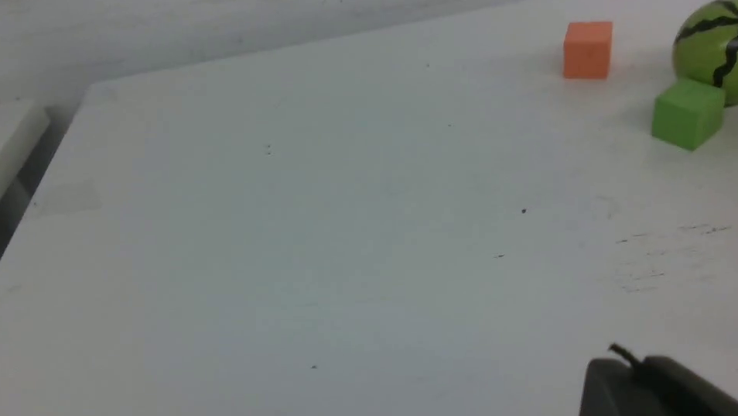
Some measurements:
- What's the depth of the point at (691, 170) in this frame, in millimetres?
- Somewhere near 493 millimetres.
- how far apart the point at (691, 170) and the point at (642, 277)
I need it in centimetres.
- Roughly 11.0 centimetres in a straight line.
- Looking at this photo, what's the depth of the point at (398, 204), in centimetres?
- Close to 52.9 centimetres.
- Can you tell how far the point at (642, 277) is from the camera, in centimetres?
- Its depth is about 42.9 centimetres.
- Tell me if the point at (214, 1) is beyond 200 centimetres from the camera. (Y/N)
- N
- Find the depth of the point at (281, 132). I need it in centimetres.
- The camera is 64.1 centimetres from the point at (281, 132).
